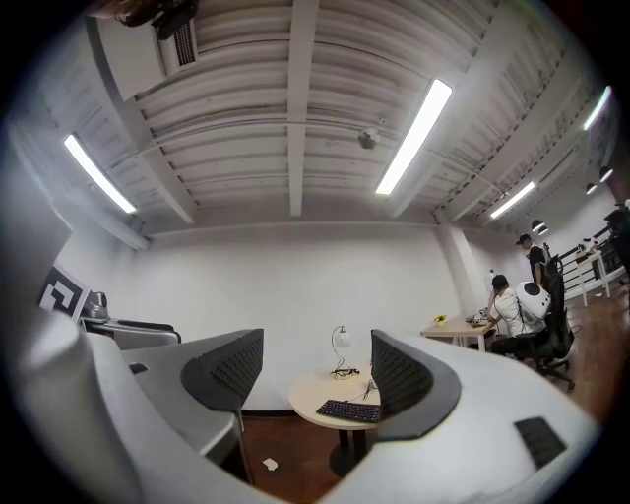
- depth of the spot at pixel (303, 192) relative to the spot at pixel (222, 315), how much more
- 1.6 ft
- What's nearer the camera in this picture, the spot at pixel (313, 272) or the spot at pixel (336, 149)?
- the spot at pixel (336, 149)
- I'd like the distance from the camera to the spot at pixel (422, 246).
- 8.2 ft
